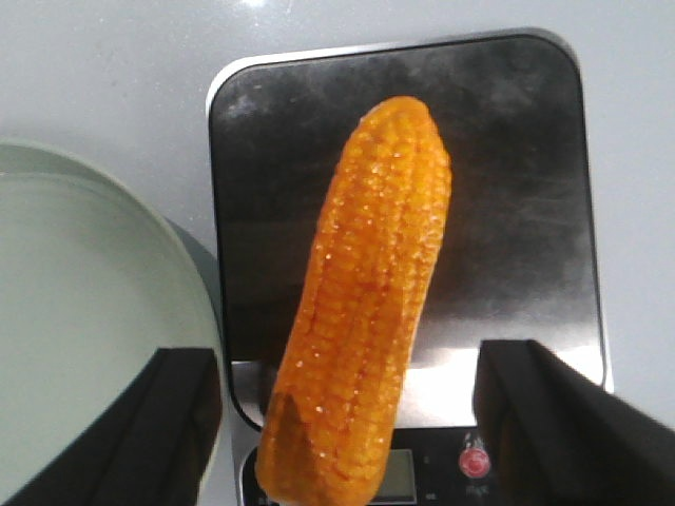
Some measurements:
The distance between the lens and point (348, 432) is 15.2 cm.
Between point (19, 69) and point (438, 151), the more distant from the lens is point (19, 69).
The camera depth at point (623, 480) is 7.2 cm.
